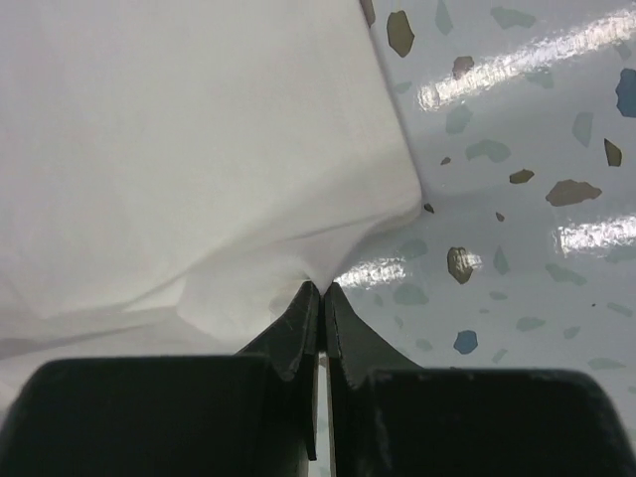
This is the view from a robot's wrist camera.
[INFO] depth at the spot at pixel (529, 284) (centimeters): 20
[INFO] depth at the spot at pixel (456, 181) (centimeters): 20
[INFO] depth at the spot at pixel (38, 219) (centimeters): 35
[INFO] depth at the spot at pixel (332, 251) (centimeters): 24
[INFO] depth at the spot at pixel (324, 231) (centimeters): 24
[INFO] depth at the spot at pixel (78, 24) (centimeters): 27
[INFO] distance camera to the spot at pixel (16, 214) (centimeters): 37
